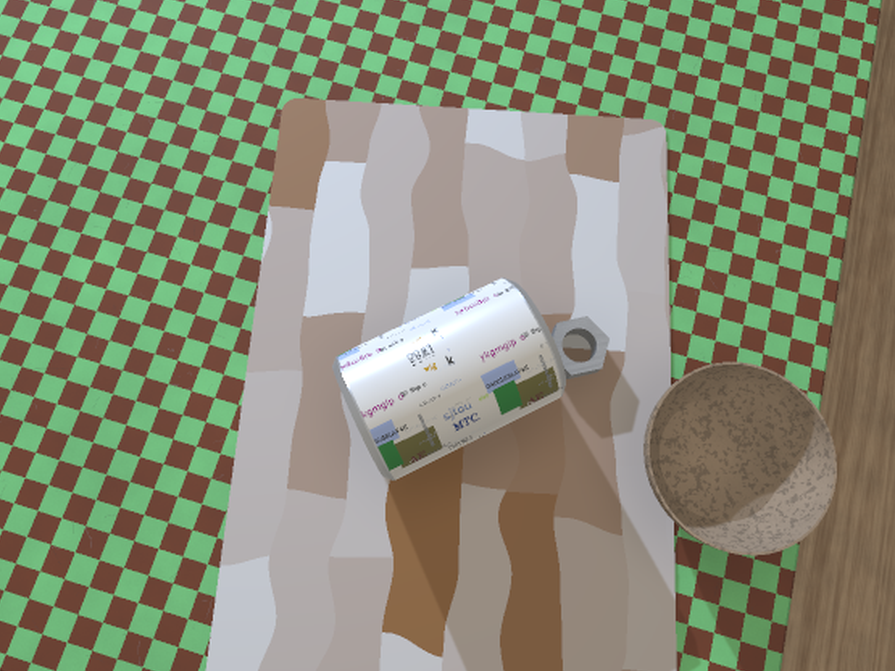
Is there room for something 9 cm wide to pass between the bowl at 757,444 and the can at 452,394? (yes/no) No.
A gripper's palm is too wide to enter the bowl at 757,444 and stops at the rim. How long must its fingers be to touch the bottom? 3 cm.
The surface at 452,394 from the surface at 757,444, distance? 19 cm.
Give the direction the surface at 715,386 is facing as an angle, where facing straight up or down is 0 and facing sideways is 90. 52 degrees.
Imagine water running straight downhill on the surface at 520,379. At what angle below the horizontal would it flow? 36 degrees.
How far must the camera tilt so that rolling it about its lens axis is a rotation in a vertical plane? 78 degrees.
